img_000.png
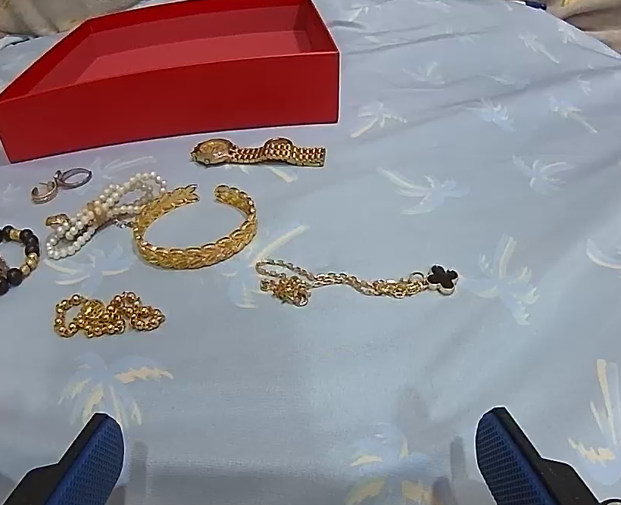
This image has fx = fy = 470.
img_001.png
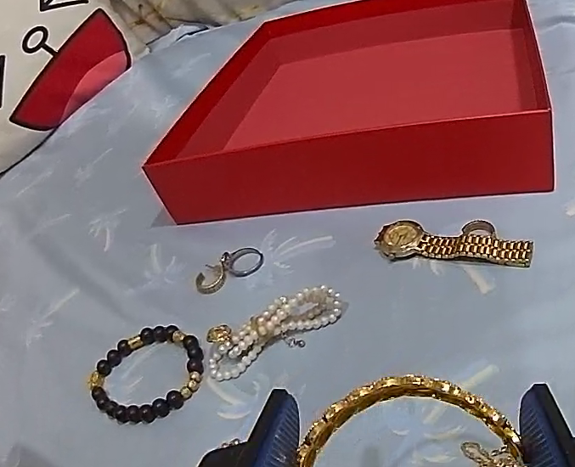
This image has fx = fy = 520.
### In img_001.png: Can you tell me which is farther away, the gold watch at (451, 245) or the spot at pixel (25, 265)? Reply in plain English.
My answer is the spot at pixel (25, 265).

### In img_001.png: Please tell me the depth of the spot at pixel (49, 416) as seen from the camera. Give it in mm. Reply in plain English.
Estimated at 261 mm.

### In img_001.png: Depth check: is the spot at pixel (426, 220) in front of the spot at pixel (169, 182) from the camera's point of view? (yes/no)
yes

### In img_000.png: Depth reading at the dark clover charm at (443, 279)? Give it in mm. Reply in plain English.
Its depth is about 188 mm.

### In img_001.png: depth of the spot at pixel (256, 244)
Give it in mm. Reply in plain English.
The depth is 305 mm.

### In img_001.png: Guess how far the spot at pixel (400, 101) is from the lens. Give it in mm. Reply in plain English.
373 mm or so.

